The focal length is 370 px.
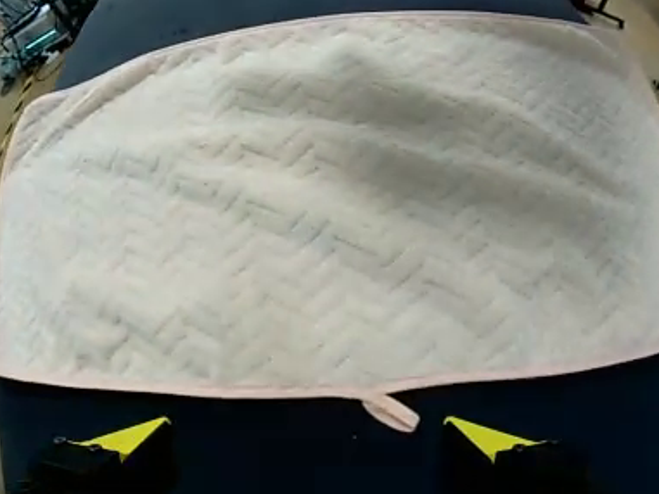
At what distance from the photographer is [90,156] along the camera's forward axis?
0.889 ft

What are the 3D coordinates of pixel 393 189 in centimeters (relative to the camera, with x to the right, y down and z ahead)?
(4.3, -3.9, 24.0)

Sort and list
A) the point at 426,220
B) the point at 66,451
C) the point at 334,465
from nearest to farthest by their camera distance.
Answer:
the point at 66,451, the point at 334,465, the point at 426,220

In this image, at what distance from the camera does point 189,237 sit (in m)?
0.241

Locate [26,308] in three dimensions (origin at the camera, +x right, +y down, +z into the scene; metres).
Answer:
(-0.255, 0.045, 0.229)

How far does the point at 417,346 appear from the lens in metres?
0.209

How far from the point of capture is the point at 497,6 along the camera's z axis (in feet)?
1.029

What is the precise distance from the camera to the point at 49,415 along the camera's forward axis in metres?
0.206

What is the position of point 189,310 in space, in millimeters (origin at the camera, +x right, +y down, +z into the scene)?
(-91, 40, 224)

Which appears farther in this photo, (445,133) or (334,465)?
(445,133)

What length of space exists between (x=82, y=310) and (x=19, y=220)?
0.137 m

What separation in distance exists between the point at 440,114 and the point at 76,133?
1.070ft

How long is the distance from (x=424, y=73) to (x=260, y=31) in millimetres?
158

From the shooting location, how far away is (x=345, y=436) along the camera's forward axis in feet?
0.643

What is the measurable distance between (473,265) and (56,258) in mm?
316

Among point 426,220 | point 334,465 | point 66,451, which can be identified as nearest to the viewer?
point 66,451

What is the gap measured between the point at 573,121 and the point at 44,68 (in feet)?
8.183

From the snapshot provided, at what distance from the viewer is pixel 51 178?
269 mm

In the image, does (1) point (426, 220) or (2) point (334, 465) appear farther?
(1) point (426, 220)

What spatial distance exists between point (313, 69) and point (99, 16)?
38.3 cm

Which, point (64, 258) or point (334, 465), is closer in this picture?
point (334, 465)

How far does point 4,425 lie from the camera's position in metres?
0.201

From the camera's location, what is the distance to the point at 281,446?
0.643ft
